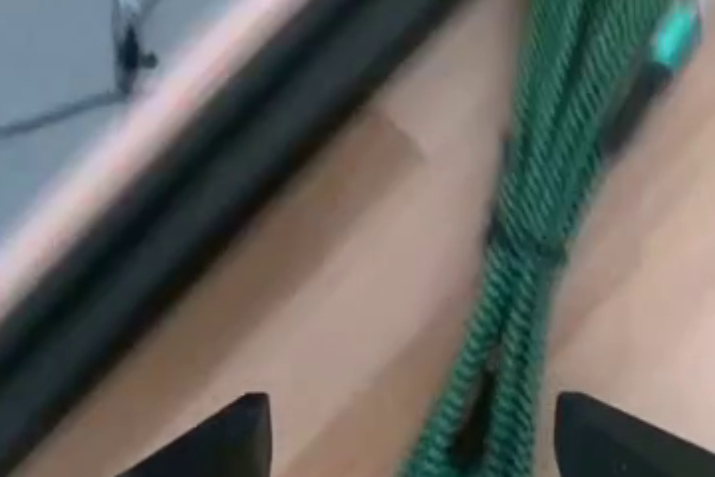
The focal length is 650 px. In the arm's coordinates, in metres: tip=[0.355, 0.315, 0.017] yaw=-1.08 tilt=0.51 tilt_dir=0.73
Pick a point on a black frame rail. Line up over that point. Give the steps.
Black frame rail: at (118, 249)
Where the gripper would land: (422, 425)
Error right in the picture ≈ -0.056 m
Error up in the picture ≈ 0.032 m
Picture right, in the arm's axes = (cos(yaw), sin(yaw)) = (cos(-1.08), sin(-1.08)) = (0.471, -0.882)
Picture up, in the arm's axes = (-sin(yaw), cos(yaw)) = (0.882, 0.471)
Move = error right × picture right + error up × picture up = -0.056 × (0.471, -0.882) + 0.032 × (0.882, 0.471) = (0.002, 0.064) m
Target = tip + move = (0.355, 0.315) + (0.002, 0.064) = (0.357, 0.379) m
Length of the move = √(0.002² + 0.064²) = 0.064 m
Lined up before moving (within 0.02 m)? 0.064 ≥ 0.02, so no
